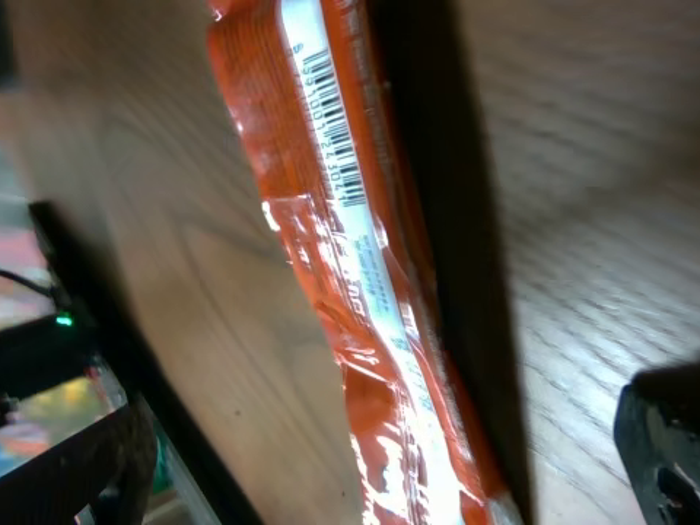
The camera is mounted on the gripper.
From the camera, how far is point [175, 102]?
approximately 0.211 meters
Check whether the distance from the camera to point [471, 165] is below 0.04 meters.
no
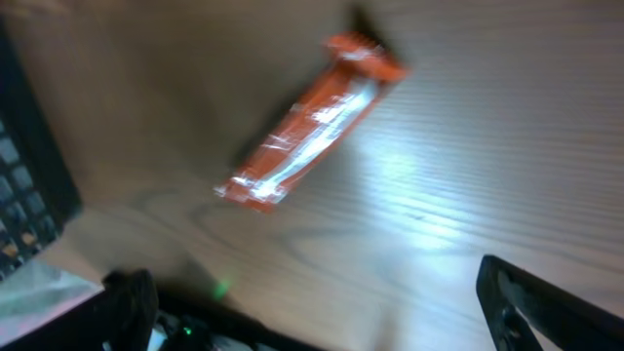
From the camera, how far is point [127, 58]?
approximately 0.288 meters
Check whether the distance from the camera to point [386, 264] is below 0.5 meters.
yes
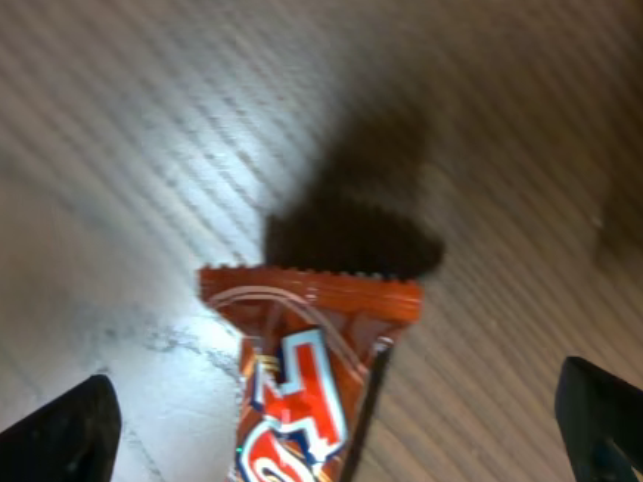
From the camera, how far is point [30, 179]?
approximately 0.139 meters
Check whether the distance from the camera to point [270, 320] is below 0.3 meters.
yes
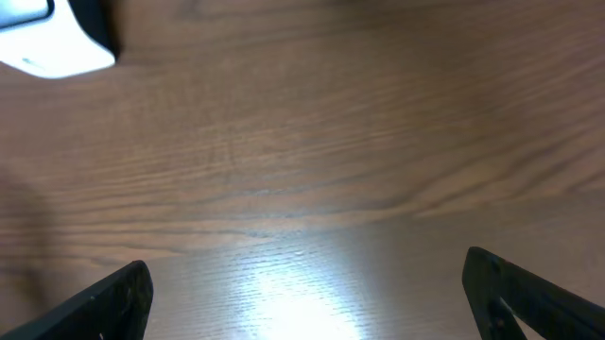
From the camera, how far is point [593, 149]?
approximately 0.287 meters
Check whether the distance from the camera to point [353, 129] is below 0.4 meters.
yes
